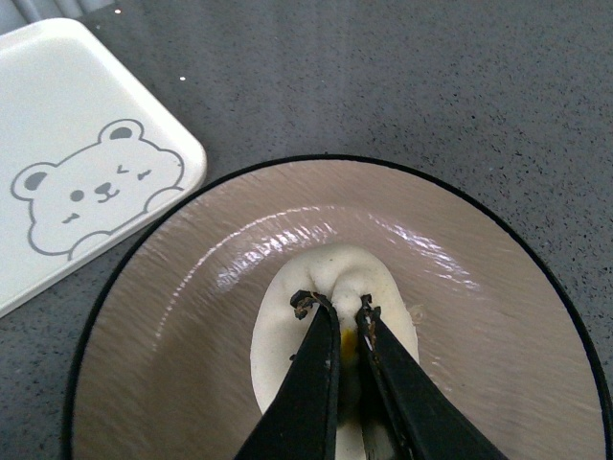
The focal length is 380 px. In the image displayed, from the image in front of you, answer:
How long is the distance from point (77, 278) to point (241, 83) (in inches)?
8.05

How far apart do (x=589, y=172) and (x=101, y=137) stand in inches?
14.59

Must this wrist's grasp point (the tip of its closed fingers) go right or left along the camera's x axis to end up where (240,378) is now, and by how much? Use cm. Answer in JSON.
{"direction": "left", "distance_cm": 4.0}

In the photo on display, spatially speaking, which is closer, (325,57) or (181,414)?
(181,414)

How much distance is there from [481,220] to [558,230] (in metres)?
0.09

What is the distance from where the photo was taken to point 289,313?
10.5cm

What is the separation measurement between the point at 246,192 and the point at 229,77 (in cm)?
17.6

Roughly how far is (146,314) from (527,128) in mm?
302

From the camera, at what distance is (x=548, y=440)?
0.15 m

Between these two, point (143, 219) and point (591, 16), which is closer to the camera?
point (143, 219)

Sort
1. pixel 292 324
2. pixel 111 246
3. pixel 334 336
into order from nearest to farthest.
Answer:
pixel 334 336, pixel 292 324, pixel 111 246

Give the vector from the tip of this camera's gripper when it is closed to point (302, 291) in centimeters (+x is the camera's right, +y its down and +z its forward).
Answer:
(-1.0, -0.6, 0.2)

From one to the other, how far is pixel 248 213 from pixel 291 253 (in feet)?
0.11

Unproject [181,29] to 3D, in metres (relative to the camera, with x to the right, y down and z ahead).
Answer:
(-0.125, -0.207, 0.380)

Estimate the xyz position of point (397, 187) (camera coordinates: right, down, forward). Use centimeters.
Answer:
(5.0, -2.7, 20.9)

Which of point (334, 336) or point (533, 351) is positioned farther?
point (533, 351)

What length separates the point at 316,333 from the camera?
84 millimetres

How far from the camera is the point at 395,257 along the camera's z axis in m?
0.21

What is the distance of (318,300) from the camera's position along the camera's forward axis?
9.6 cm

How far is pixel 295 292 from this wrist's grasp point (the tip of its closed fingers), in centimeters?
1.4

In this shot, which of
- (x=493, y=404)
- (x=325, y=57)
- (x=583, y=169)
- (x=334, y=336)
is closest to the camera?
(x=334, y=336)

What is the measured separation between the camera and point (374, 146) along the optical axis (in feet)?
0.95

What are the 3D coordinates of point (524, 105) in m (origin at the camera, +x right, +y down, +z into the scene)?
(0.180, -0.107, 0.313)

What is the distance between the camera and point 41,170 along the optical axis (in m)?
0.28

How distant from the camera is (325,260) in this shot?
104 mm

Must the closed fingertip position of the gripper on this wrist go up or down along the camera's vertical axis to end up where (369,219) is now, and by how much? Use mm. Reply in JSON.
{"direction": "up", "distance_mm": 30}

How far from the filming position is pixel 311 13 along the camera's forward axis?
38.9cm
